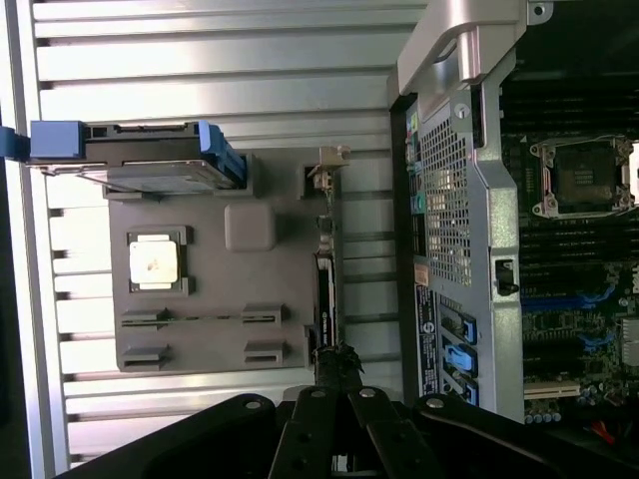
Between the spot at pixel (529, 318) and the spot at pixel (563, 39), the more distant from the lens is the spot at pixel (529, 318).
Looking through the camera, the spot at pixel (445, 279) is about 0.282 m away.
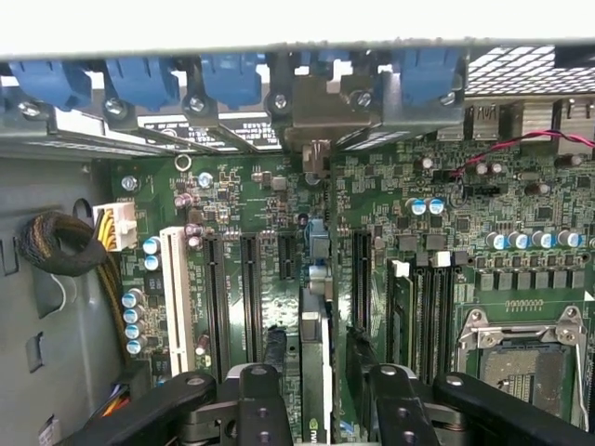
Between the spot at pixel (497, 331) and the spot at pixel (33, 305), the more distant from the lens is the spot at pixel (497, 331).
Looking through the camera, the spot at pixel (594, 244) is about 0.205 m away.
